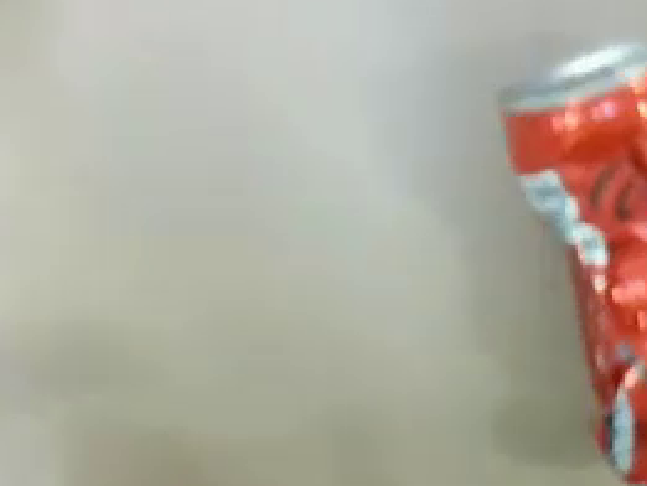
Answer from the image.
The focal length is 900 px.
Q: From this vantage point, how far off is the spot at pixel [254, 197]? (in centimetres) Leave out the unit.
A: 27.0
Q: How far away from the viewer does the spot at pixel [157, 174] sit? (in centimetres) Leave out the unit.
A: 27.1
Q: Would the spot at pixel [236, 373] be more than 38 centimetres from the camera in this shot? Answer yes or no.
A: No
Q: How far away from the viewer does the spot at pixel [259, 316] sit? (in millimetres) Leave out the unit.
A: 275
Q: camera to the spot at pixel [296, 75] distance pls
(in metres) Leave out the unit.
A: 0.264
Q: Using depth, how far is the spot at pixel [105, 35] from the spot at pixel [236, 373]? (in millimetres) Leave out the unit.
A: 111
